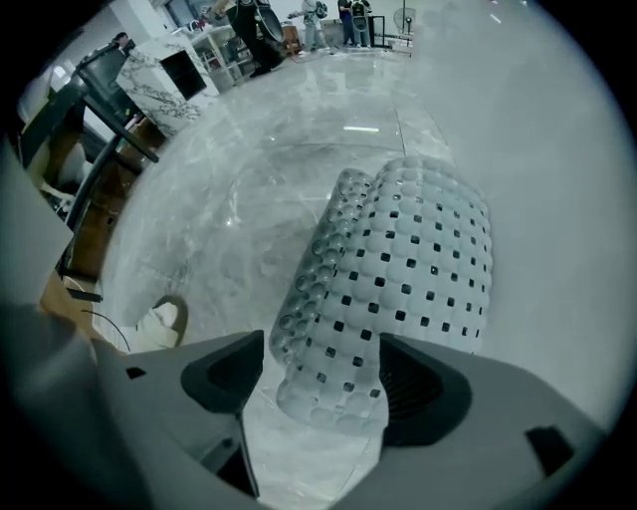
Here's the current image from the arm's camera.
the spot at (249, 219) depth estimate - 0.28 metres
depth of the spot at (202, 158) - 0.42 metres
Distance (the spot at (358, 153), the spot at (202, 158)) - 0.56 metres
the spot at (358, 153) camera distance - 0.30 metres
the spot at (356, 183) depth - 0.23 metres
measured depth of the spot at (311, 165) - 0.30 metres
